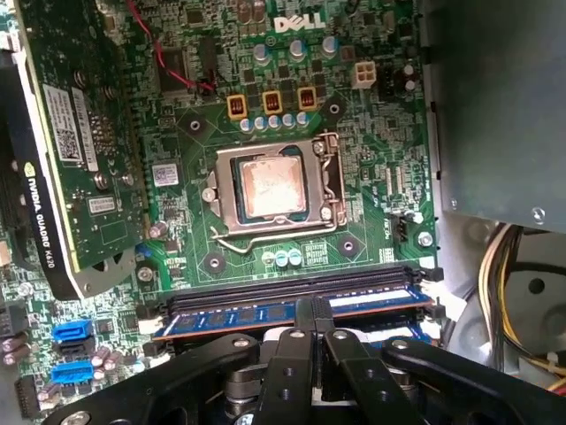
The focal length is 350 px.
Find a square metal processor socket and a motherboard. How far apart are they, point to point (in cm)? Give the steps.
Square metal processor socket: at (271, 179), depth ≈ 18.6 cm
Motherboard: at (240, 139), depth ≈ 18.6 cm
Offset across the image ≈ 2.7 cm
Depth offset = 18.6 - 18.6 = 0.0 cm
Straight-line distance = √(offset across the image² + depth offset²) = √(2.7² + 0.0²) = 2.7 cm
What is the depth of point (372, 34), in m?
0.184
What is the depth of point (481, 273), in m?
0.197
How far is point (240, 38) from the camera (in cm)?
18.3
